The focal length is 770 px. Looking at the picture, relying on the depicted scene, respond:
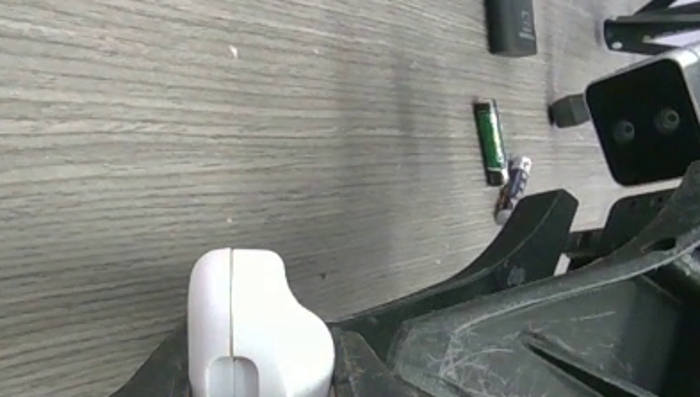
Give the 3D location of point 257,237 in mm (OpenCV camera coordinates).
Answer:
(-30, 13, 243)

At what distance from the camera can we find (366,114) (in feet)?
0.996

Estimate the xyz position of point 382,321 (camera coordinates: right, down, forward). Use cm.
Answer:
(0.9, 3.5, 22.1)

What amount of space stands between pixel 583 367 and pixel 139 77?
5.36 inches

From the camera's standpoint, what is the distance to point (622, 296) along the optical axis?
0.202 metres

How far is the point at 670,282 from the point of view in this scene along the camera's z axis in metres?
0.205

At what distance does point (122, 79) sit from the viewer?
0.202 meters

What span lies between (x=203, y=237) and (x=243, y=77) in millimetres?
55

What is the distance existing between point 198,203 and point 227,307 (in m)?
0.122

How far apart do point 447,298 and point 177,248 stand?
0.084 metres

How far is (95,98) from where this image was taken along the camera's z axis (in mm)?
193

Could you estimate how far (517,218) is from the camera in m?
0.280

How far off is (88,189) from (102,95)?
25mm

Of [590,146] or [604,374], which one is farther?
[590,146]

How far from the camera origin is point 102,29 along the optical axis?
7.78 inches

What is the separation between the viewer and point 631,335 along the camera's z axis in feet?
0.661

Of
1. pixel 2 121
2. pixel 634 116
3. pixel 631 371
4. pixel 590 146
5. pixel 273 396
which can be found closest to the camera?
pixel 273 396

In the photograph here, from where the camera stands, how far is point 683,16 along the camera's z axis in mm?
527

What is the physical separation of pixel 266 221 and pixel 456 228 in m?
0.138

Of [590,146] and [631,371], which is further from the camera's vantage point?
[590,146]

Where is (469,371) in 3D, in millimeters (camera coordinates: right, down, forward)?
(27, 40, 177)

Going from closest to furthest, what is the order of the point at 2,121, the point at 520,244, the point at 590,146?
the point at 2,121, the point at 520,244, the point at 590,146

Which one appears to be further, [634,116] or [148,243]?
[634,116]
